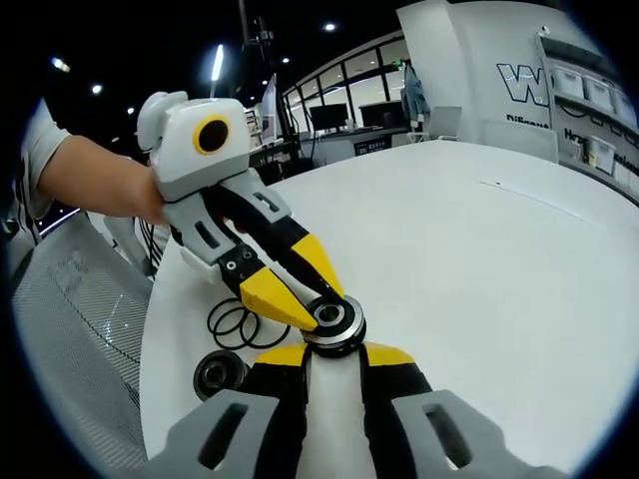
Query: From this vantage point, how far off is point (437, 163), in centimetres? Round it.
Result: ~47 cm
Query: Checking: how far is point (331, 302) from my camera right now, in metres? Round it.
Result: ~0.13 m
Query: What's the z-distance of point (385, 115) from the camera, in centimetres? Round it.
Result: ~204 cm
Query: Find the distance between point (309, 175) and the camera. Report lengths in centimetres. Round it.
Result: ~58 cm
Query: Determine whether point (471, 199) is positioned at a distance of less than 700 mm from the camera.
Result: Yes
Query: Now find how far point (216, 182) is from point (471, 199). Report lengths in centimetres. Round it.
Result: ~33 cm
